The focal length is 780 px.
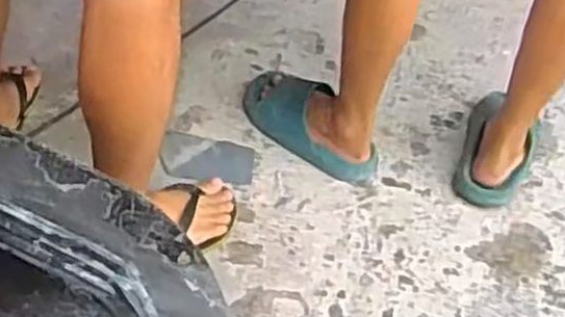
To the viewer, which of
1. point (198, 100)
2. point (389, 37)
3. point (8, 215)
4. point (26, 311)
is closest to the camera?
point (26, 311)

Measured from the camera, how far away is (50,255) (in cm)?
75.9

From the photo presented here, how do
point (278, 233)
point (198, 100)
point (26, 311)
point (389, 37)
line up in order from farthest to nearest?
point (198, 100) → point (278, 233) → point (389, 37) → point (26, 311)

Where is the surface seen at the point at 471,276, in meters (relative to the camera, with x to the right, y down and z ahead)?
(0.276, 0.176, 1.184)

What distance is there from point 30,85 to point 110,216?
0.633 metres

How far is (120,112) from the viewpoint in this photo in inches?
34.38

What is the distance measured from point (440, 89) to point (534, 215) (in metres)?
0.309

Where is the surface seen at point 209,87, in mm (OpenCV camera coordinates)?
(-131, -125, 1399)

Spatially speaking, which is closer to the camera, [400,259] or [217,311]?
[217,311]

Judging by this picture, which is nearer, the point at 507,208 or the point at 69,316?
the point at 69,316

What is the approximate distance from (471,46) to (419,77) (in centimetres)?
16.3

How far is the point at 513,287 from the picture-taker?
118.2 centimetres

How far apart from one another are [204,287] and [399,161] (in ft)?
1.996

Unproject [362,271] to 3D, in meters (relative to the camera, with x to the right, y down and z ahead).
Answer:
(0.117, 0.169, 1.171)

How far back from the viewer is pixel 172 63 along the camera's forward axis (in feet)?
2.851

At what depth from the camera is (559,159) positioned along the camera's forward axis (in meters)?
1.375

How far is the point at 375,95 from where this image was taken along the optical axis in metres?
1.146

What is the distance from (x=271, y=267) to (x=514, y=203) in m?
0.416

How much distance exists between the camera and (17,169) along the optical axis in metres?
0.778

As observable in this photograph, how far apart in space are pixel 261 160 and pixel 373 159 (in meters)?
0.181

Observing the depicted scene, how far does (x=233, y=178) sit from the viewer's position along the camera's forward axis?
4.133ft

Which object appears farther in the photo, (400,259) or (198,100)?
(198,100)

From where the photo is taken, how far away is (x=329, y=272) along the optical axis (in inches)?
45.81
